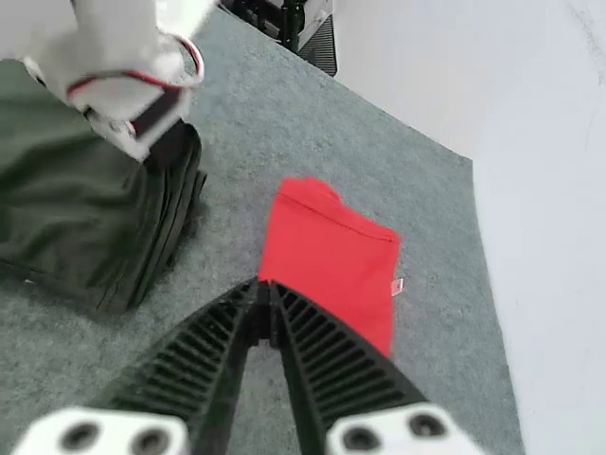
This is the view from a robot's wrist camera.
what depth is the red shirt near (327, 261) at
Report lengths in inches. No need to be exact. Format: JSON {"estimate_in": 16}
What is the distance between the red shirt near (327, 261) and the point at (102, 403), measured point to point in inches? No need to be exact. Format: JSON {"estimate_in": 14}
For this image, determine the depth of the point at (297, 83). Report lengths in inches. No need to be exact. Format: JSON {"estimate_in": 22}
